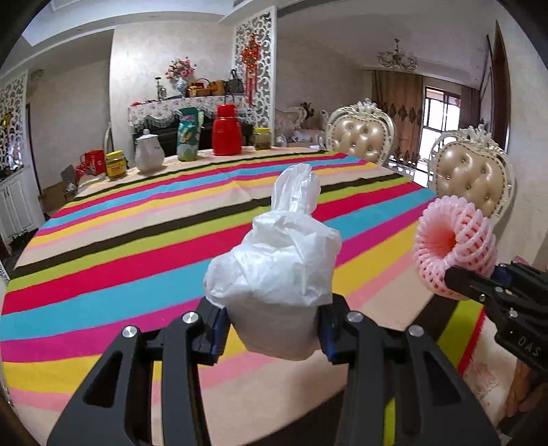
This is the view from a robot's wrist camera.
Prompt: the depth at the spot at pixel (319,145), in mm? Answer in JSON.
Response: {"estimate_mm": 3104}

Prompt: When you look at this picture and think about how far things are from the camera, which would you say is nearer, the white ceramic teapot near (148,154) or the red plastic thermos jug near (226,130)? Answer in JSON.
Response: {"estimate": "white ceramic teapot"}

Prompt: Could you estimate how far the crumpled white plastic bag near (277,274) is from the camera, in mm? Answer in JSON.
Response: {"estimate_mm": 79}

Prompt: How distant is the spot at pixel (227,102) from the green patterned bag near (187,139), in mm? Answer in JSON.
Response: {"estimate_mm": 2100}

